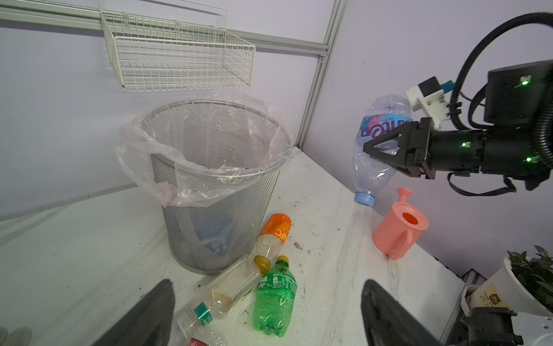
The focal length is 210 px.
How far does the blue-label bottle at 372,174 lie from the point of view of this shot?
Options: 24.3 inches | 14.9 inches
14.9 inches
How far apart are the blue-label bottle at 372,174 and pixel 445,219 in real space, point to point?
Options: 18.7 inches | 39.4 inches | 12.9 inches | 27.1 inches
18.7 inches
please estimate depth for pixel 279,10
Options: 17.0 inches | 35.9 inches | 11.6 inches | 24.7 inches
24.7 inches
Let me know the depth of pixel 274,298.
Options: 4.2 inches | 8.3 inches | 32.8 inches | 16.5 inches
16.5 inches
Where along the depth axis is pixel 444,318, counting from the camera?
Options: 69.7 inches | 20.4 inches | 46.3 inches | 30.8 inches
20.4 inches
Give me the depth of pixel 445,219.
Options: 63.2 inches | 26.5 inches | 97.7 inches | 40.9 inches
26.5 inches
